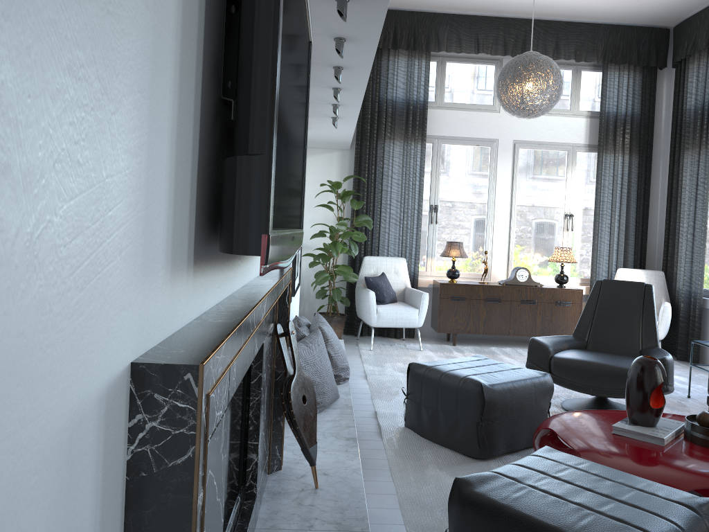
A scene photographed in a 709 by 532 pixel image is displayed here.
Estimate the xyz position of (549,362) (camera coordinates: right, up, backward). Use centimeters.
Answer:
(121, -75, -381)

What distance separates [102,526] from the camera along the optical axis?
0.61 m

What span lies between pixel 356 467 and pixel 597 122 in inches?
205

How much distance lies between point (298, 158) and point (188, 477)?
1.13 m

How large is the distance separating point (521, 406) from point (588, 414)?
37 centimetres

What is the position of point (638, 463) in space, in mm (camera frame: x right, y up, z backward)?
(1021, -798, -2209)

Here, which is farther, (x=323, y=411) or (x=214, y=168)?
(x=323, y=411)

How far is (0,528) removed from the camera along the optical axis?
1.35 ft

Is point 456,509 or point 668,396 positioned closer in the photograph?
point 456,509

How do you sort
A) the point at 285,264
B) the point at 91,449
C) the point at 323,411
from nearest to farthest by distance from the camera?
the point at 91,449, the point at 285,264, the point at 323,411

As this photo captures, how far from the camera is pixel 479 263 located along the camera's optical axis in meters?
6.40

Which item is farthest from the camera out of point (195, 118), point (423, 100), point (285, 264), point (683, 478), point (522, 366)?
point (423, 100)

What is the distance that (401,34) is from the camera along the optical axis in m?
6.11

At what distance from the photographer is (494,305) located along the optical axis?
589 cm

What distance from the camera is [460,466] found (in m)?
2.85

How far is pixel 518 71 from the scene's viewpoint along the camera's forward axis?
464cm

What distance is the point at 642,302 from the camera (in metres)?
4.09

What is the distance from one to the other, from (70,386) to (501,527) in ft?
4.64

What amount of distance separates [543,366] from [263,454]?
2.33m

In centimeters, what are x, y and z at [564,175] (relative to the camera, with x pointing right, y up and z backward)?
(220, 69, -642)

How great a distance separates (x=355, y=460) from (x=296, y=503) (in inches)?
17.6

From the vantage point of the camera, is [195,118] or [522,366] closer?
[195,118]

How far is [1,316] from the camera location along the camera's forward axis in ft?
1.31
